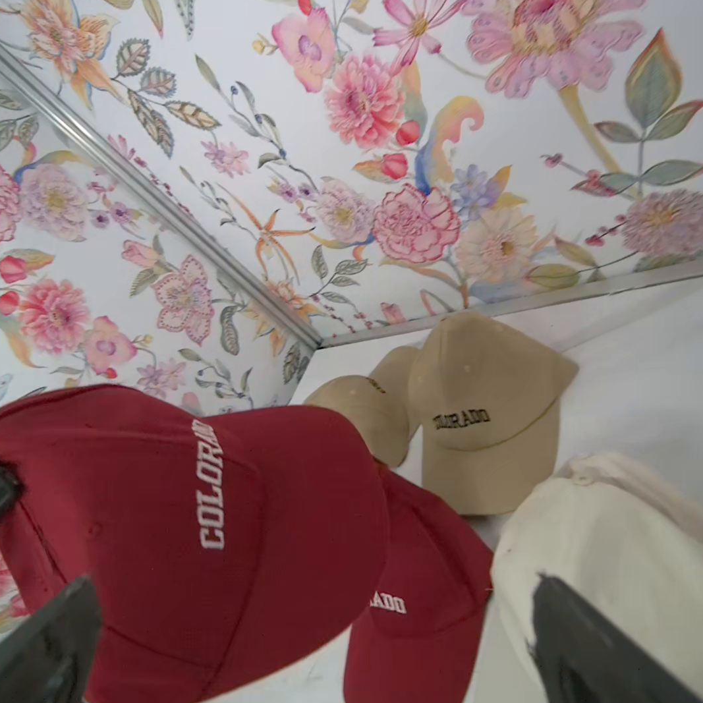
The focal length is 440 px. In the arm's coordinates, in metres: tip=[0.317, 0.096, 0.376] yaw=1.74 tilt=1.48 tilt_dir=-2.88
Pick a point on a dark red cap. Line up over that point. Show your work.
Dark red cap: pixel (188, 522)
Where the gripper would land: below the picture
Gap right in the picture ≈ -0.107 m
Gap up in the picture ≈ 0.086 m
Picture right, in the arm's axes = (cos(yaw), sin(yaw)) = (cos(1.74), sin(1.74)) = (-0.168, 0.986)
Picture up, in the arm's axes = (-sin(yaw), cos(yaw)) = (-0.986, -0.168)
Move = gap right · picture right + gap up · picture up = -0.107 · (-0.168, 0.986) + 0.086 · (-0.986, -0.168) = (-0.067, -0.120) m
New position = tip + move = (0.317, 0.096) + (-0.067, -0.120) = (0.250, -0.024) m
Length of the move = √((-0.067)² + (-0.120)²) = 0.137 m
Lined up already (within 0.02 m)? 0.137 ≥ 0.02, so no
